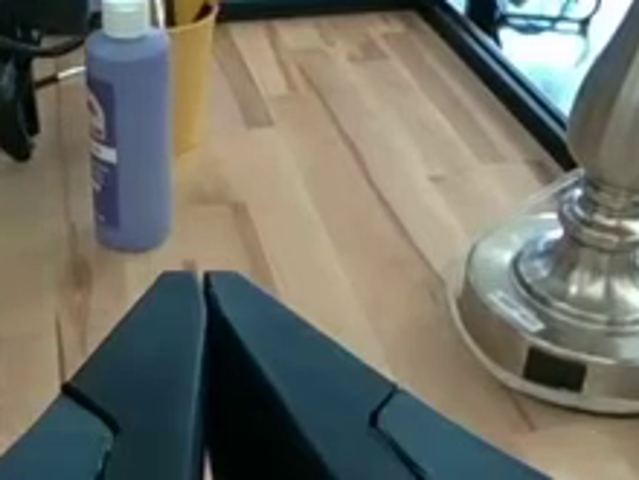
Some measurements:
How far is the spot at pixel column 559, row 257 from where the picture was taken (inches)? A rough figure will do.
21 in.
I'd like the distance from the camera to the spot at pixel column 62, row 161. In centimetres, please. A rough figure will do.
67 cm.
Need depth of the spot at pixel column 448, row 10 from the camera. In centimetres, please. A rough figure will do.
89 cm.
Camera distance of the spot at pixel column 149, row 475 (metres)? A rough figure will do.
0.06 m.
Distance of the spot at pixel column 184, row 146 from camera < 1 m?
Yes.
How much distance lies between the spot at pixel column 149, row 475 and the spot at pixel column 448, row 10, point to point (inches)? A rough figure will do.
34 in.
